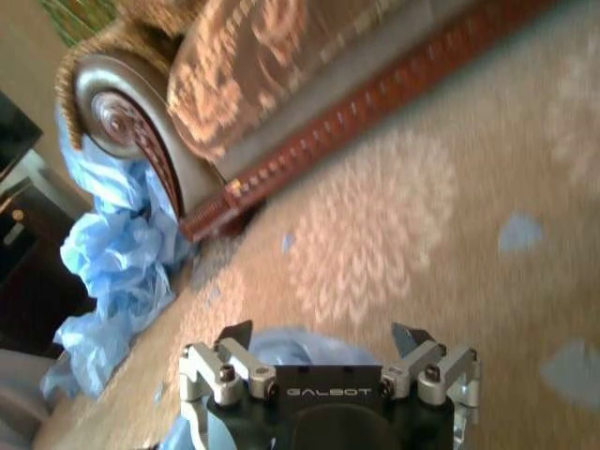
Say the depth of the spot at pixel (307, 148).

Around 859 mm.

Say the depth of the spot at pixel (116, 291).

Around 1210 mm.

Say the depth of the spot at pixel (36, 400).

Around 1359 mm.

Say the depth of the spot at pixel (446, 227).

Around 588 mm.

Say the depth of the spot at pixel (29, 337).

Around 1634 mm.

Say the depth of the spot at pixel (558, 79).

Around 594 mm.

